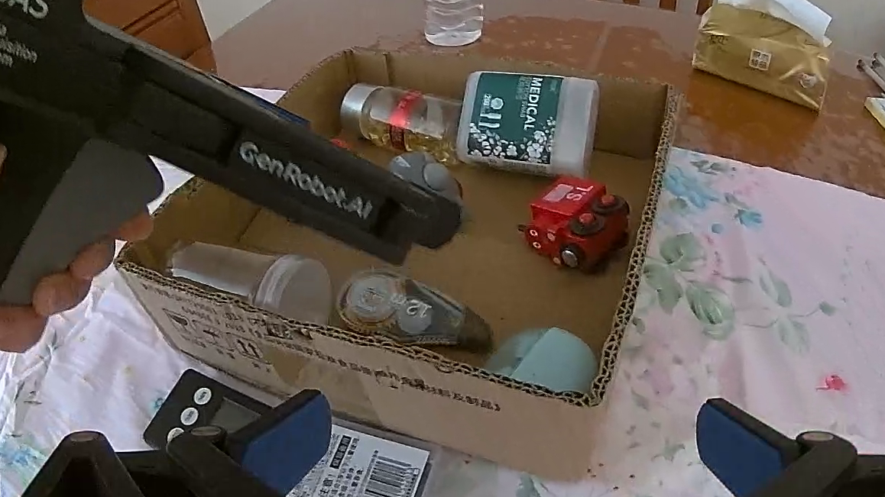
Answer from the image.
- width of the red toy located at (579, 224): 0.05 meters
